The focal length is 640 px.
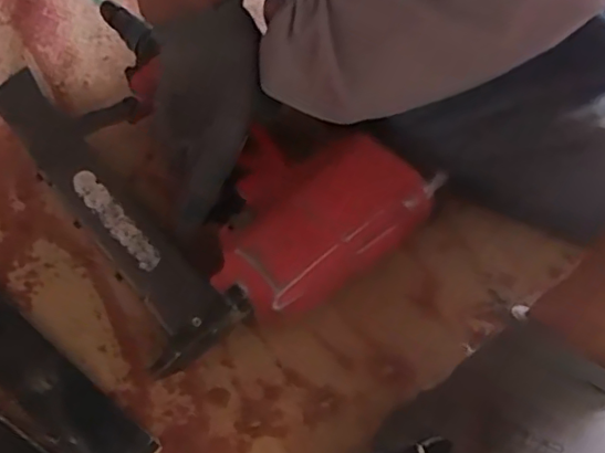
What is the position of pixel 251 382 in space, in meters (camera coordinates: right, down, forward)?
(-0.037, 0.112, 0.445)

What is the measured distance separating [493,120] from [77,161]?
30.9cm

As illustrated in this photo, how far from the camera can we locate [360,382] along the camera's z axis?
1.482 feet

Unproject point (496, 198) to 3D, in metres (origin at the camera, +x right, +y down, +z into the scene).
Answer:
(0.132, -0.018, 0.479)

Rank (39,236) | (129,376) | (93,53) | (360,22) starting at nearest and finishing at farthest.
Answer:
(360,22) → (129,376) → (39,236) → (93,53)

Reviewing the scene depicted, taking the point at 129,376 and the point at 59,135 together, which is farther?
the point at 59,135

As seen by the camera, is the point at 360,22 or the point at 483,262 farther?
the point at 483,262

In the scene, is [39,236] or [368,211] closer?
[368,211]

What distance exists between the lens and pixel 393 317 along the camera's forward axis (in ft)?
1.567

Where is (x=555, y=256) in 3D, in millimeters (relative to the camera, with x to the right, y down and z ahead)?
(186, 25, 516)

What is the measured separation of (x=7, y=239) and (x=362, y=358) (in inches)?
11.67

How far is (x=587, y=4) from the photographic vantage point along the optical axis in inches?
16.31

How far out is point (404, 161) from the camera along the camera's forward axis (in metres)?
0.444

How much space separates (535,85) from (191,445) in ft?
1.069

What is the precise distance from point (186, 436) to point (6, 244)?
0.217 metres

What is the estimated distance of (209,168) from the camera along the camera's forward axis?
1.455ft

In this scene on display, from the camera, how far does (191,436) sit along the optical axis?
0.424 metres

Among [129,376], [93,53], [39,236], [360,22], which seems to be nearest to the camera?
[360,22]

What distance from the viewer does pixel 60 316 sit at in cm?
46.1

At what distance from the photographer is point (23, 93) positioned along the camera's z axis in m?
0.523

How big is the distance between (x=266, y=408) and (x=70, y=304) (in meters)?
0.170

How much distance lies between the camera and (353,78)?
0.419 m

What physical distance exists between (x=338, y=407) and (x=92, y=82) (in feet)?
1.198
